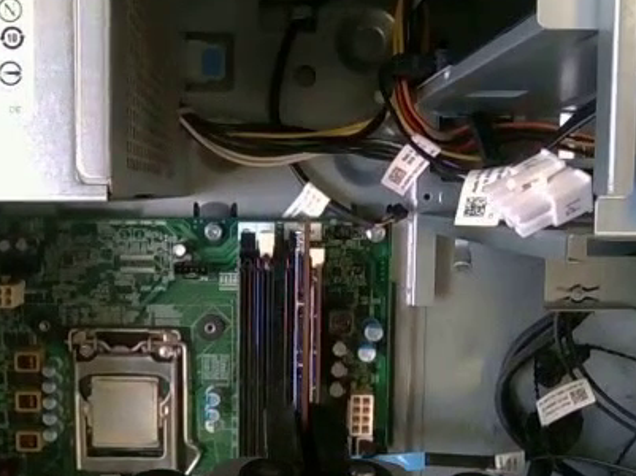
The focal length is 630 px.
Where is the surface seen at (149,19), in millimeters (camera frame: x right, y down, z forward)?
(-51, -67, 187)

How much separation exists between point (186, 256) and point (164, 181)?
68mm

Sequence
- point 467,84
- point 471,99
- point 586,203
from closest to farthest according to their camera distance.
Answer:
point 586,203 → point 467,84 → point 471,99

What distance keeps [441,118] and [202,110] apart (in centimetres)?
10.5

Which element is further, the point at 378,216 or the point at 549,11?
the point at 378,216

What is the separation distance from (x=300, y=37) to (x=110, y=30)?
16.4cm

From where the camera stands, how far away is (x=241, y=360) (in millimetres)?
277

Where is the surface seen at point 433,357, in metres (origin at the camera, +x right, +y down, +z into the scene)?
(0.055, 0.058, 0.309)

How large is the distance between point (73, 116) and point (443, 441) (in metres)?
0.25

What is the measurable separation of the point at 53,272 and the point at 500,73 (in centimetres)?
20.1

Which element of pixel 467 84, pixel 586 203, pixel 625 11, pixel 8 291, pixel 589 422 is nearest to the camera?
pixel 625 11

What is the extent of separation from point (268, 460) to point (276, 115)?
0.19m

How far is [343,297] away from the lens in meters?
0.28

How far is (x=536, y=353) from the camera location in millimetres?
300

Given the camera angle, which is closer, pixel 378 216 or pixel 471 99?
pixel 471 99

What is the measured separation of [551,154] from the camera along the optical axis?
0.17 m

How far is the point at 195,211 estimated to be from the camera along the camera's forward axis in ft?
0.93

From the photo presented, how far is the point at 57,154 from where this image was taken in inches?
5.16

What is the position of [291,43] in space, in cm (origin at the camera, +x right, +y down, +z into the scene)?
(-1.3, -8.8, 28.3)

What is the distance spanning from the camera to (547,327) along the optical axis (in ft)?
0.99

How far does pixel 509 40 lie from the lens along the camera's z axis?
6.10 inches

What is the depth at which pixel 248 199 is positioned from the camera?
0.29 meters

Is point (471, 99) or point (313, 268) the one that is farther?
point (313, 268)
